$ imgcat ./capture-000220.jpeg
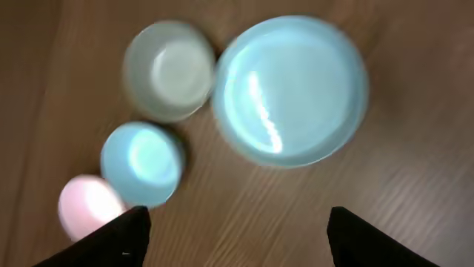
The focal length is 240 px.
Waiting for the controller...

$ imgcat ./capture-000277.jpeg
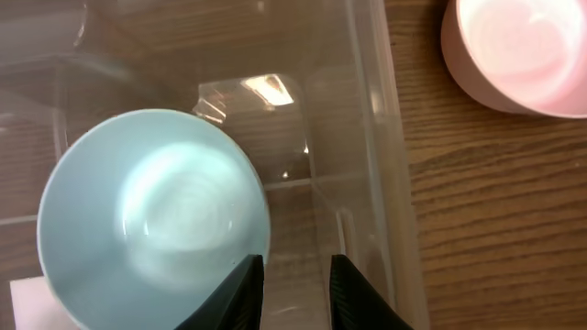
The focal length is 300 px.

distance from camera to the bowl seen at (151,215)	7.0 inches
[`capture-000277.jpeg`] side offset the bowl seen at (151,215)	3.3 inches left
